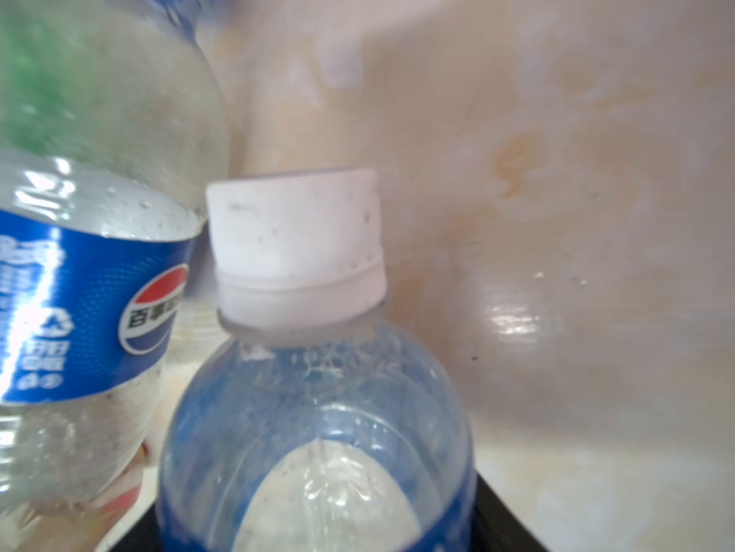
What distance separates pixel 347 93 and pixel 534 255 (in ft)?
0.226

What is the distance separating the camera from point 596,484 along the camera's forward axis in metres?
0.115

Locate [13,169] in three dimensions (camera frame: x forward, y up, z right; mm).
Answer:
(50, 19, -68)

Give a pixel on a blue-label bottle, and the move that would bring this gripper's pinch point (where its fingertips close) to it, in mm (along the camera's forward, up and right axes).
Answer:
(54, 287), offset (-38, 44, -52)

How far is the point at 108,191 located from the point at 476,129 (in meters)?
0.091

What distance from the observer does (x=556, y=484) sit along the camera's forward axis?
0.118m

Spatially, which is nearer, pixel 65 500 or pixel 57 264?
pixel 57 264

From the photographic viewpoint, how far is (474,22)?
0.263 feet

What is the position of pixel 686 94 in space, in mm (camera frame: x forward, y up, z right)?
(82, 40, 73)

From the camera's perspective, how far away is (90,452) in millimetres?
81

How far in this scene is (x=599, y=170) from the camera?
88 mm

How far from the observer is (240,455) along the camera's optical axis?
0.068 meters

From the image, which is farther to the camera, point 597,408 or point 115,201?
point 597,408

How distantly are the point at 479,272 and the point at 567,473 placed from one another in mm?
72

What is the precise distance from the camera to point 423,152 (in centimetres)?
9.0

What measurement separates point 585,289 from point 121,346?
0.419 ft

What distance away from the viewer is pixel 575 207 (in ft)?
0.299

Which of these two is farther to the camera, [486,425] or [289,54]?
[486,425]
